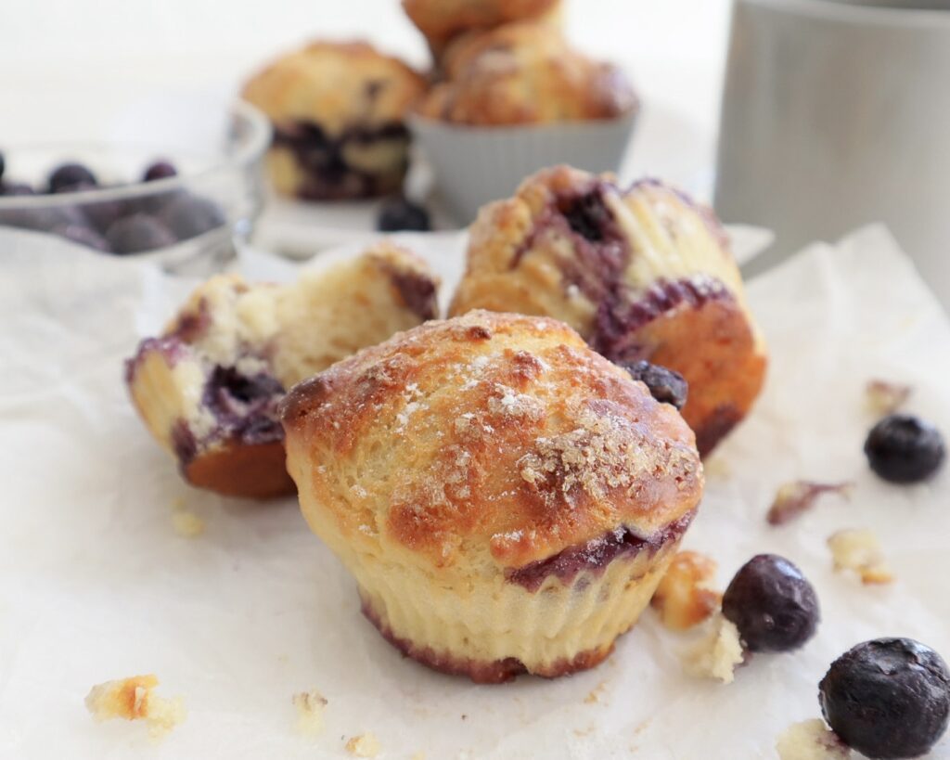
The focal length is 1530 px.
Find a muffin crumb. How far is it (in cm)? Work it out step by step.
Position in the image: (134, 703)
Edge pixels: (86, 694), (185, 714)
Size in pixels = √((185 − 86)² + (714 − 694)²) = 101 px
Physical size ≈ 1.6 cm
Distance = focal length × physical size ÷ size in pixels = 1530 × 1.6 ÷ 101 = 24.2 cm
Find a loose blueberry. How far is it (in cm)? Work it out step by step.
Position in the image: (772, 604)
Edge pixels: (746, 562), (798, 647)
Size in pixels = √((798 − 746)² + (647 − 562)²) = 100 px
Physical size ≈ 1.7 cm
Distance = focal length × physical size ÷ size in pixels = 1530 × 1.7 ÷ 100 = 26.0 cm
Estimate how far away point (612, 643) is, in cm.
26.5
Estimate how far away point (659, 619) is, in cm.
27.2
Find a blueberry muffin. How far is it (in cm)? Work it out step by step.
Position in the image: (493, 491)
Edge pixels: (282, 403), (667, 562)
Size in pixels = √((667 − 282)² + (562 − 403)²) = 417 px
Physical size ≈ 6.9 cm
Distance = focal length × physical size ÷ size in pixels = 1530 × 6.9 ÷ 417 = 25.3 cm
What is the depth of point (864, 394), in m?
0.331
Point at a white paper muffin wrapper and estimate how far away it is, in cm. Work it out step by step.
Position in the image: (513, 155)
Edge pixels: (433, 166), (629, 140)
Size in pixels = √((629 − 433)² + (166 − 140)²) = 198 px
Physical size ≈ 6.0 cm
Distance = focal length × physical size ÷ size in pixels = 1530 × 6.0 ÷ 198 = 46.4 cm
